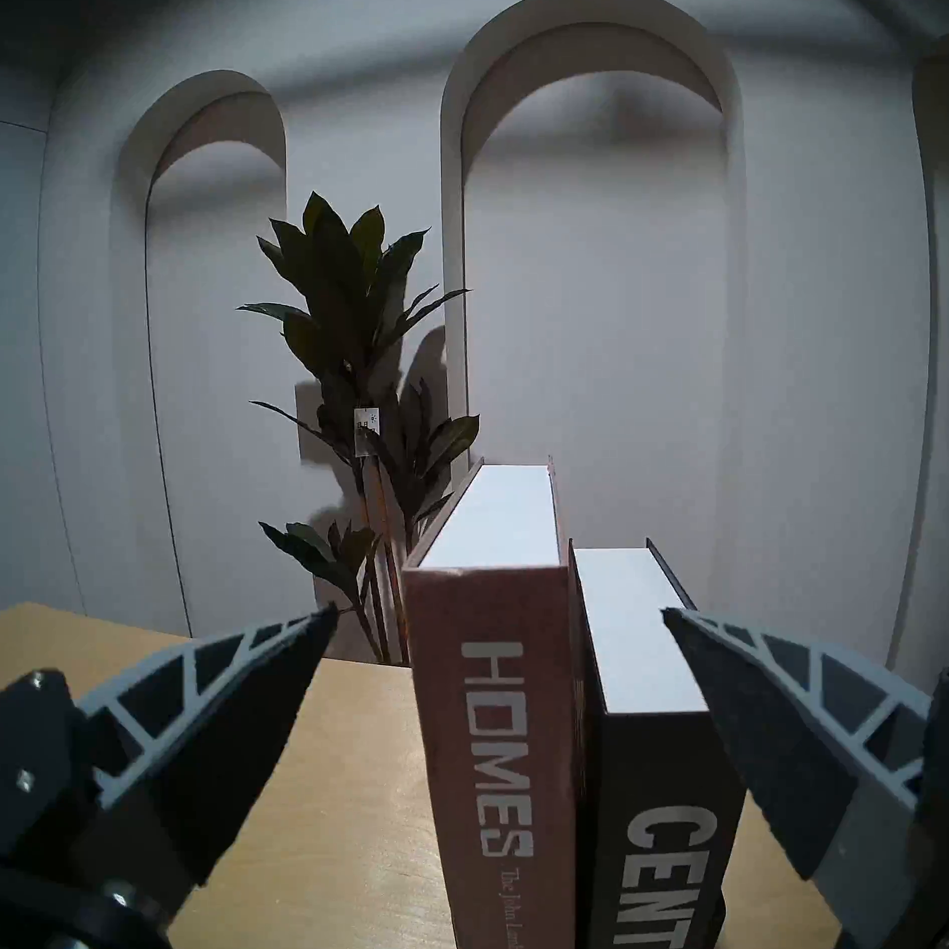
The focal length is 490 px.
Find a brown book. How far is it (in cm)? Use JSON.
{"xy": [488, 573], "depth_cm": 11.3}
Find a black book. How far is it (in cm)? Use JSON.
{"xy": [666, 794], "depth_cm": 13.7}
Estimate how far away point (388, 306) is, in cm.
132.9
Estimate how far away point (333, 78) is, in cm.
125.5
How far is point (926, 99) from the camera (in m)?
1.109
